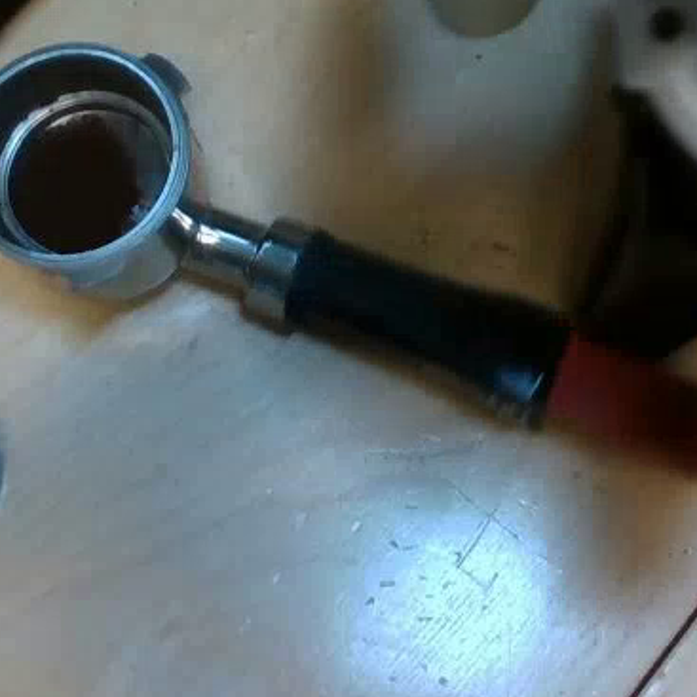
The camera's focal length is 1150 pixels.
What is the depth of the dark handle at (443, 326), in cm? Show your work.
Actual span ≈ 7.1 cm
Opposite edges: (297, 268), (556, 372)
Span in the image = √((556 - 297)² + (372 - 268)²) = 279 px
Depth = focal length × actual span / span in the image = 1150 × 7.1 / 279 = 29.3 cm
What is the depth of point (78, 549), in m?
0.300
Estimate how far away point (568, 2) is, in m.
0.342
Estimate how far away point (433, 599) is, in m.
0.299
